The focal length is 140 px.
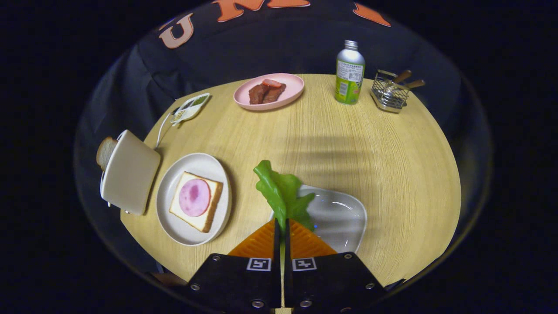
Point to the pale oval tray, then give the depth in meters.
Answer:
[344, 213], 0.175 meters

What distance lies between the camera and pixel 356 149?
23.2cm

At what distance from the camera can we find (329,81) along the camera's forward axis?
348mm

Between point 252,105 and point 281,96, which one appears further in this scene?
point 281,96

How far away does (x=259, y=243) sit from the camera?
0.093 m

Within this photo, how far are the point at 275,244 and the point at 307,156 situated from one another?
0.591 ft

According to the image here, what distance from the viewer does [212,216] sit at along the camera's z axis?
20.6 centimetres

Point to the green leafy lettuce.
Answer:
(281, 192)

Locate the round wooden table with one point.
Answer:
(348,148)

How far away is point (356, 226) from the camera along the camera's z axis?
0.528ft

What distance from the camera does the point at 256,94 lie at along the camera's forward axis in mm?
324

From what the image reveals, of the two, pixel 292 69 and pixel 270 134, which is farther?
pixel 292 69

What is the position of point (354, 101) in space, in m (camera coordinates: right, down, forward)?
(0.164, -0.162, 0.272)

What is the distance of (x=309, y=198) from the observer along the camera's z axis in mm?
188

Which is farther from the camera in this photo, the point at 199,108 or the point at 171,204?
the point at 199,108

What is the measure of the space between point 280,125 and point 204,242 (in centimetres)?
28.9

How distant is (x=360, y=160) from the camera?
0.725 feet

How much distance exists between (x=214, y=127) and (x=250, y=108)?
114 millimetres

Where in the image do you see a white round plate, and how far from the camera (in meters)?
[174, 222], 0.205 meters

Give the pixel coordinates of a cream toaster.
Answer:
(130,172)

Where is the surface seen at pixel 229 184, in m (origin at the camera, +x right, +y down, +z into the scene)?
(-0.086, 0.040, 0.216)

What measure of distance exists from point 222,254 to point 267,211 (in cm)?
12.2
